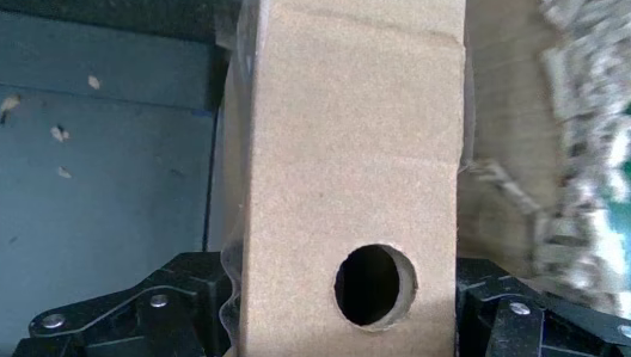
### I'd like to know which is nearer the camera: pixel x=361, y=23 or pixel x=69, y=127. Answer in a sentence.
Pixel x=361, y=23 is nearer the lens.

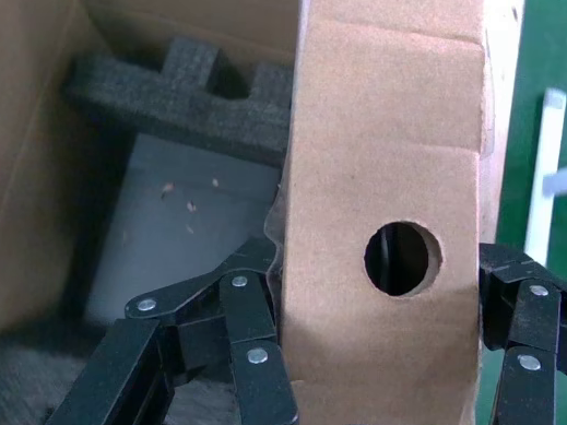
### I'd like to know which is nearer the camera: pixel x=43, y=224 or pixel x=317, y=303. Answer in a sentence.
Pixel x=317, y=303 is nearer the lens.

